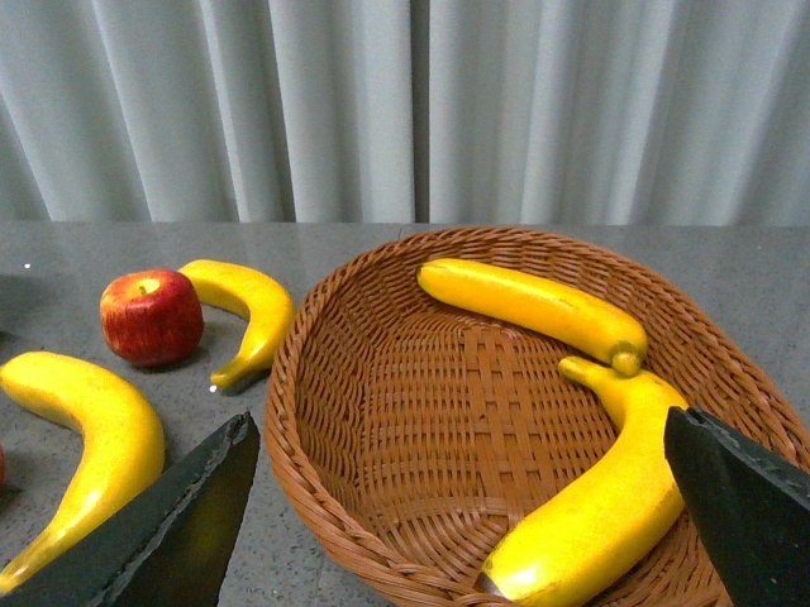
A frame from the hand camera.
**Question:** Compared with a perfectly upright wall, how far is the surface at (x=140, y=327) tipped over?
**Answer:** Approx. 9°.

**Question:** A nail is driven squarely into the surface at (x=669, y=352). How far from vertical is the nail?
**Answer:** Approx. 67°.

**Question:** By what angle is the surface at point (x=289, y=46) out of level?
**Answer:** Approx. 85°.

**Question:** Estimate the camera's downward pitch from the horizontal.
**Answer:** Approx. 30°.

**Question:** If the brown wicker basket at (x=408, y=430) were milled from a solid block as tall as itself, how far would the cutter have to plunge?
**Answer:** Approx. 5.9cm.

